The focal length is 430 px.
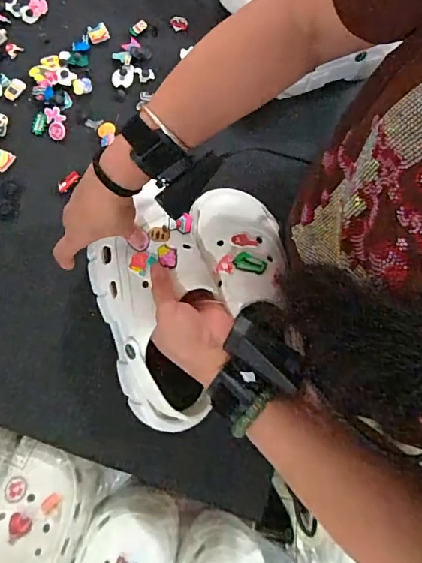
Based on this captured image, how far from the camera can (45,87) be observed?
1.722 feet

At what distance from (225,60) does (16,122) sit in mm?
347

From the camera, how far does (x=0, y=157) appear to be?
20.75 inches

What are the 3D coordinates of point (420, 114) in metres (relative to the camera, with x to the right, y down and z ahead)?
(0.115, -0.096, 0.226)

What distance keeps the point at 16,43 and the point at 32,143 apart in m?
0.16

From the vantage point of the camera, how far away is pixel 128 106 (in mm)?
543

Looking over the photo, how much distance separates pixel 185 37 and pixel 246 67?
11.43 inches

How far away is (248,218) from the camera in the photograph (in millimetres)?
488

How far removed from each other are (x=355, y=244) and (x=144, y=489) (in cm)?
44.7

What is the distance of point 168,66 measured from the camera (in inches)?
21.63

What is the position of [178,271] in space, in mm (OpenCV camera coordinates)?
(-36, -23, 461)

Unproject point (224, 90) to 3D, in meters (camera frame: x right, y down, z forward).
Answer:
(0.012, -0.173, 0.344)

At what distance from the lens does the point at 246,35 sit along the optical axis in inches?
12.55

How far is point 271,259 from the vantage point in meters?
0.49

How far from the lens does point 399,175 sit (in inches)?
9.74

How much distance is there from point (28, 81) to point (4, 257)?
244mm

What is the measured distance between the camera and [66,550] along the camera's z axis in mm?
597

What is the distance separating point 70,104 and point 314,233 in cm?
38.2
